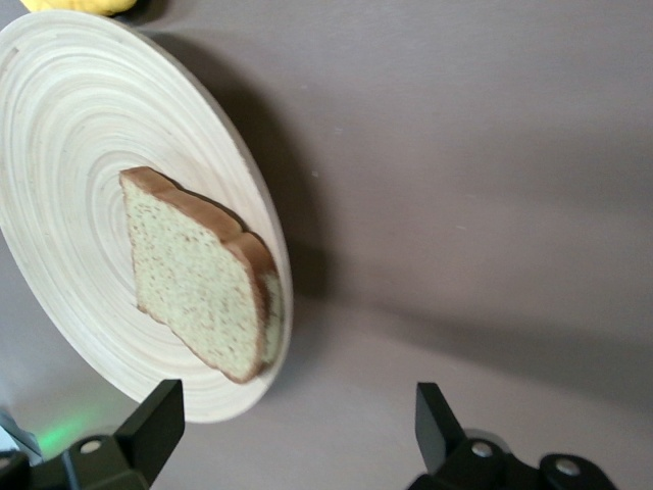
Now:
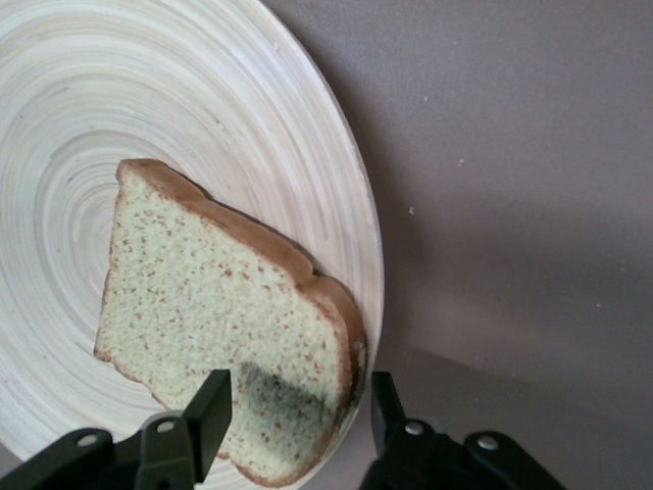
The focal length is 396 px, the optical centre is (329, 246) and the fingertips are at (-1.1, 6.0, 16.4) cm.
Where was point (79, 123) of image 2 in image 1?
[97, 148]
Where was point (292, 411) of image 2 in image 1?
[238, 328]
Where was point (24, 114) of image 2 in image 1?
[66, 149]
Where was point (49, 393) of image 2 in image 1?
[121, 340]
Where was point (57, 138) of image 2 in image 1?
[87, 161]
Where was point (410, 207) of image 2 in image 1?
[314, 171]
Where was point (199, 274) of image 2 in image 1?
[174, 242]
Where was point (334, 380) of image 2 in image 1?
[252, 302]
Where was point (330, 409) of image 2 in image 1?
[255, 323]
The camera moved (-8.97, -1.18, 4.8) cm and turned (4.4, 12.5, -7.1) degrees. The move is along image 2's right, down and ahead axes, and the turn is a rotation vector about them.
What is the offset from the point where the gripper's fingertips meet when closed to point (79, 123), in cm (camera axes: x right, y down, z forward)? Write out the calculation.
Same point in image 1: (97, 148)
Lens distortion: small
Corrected for the turn = (97, 148) rotated by (-4.4, -12.5, 7.1) degrees = (-16, 128)
Parallax in x = -16 − 79 = -95 px
Pixels from centre = -16 − 329 = -345 px
Depth = (focal length × move right − pixels from centre × move ahead) / parallax = (396 × (-8.97) − (-345) × 4.8) / (-95) = (-3552.12 − (-1656)) / (-95) = -1896.12 / (-95) = 20.0 cm
Right of the camera ≈ -12.8 cm
Down from the camera ≈ -6.3 cm
From the fingertips = (right, down, depth) − fingertips = (-12.8, -6.3, 20.0) − (-1.1, 6.0, 16.4) = (-11.7, -12.3, 3.6) cm
Between the fingers? no
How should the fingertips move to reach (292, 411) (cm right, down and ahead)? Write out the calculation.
Same point in image 1: (238, 328)
Lens distortion: small
Corrected for the turn = (238, 328) rotated by (-4.4, -12.5, 7.1) degrees = (125, 350)
Parallax in x = 125 − 292 = -167 px
Pixels from centre = 125 − 329 = -204 px
Depth = (focal length × move right − pixels from centre × move ahead) / parallax = (396 × (-8.97) − (-204) × 4.8) / (-167) = (-3552.12 − (-979.2)) / (-167) = -2572.92 / (-167) = 15.4 cm
Right of the camera = (x − centre x) × depth / focal length = (292 − 329) × 15.4 / 396 = -1.4 cm
Down from the camera = (y − centre y) × depth / focal length = (411 − 246) × 15.4 / 396 = 6.4 cm
From the fingertips = (right, down, depth) − fingertips = (-1.4, 6.4, 15.4) − (-1.1, 6.0, 16.4) = (-0.3, 0.4, -1.0) cm
Between the fingers? yes
